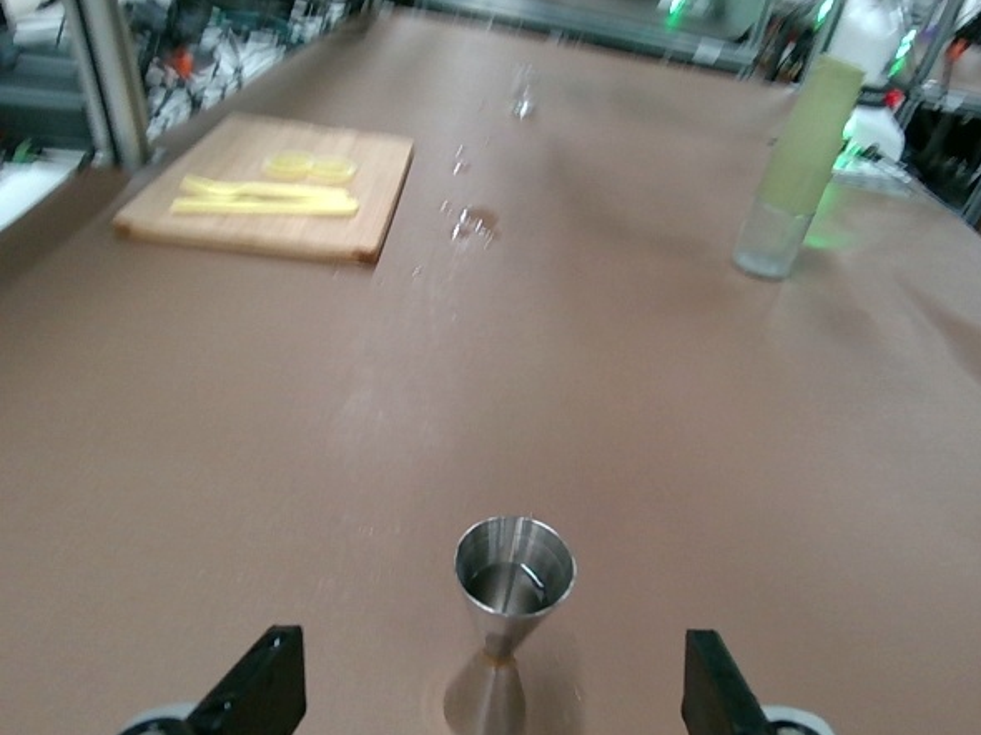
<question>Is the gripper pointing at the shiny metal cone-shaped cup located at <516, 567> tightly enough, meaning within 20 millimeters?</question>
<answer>nope</answer>
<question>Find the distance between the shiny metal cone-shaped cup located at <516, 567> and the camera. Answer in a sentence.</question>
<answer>From where the picture was taken, the shiny metal cone-shaped cup located at <516, 567> is about 304 millimeters away.</answer>
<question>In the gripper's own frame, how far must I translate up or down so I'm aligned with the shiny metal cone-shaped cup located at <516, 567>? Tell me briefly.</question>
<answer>Move 31 millimeters down.</answer>
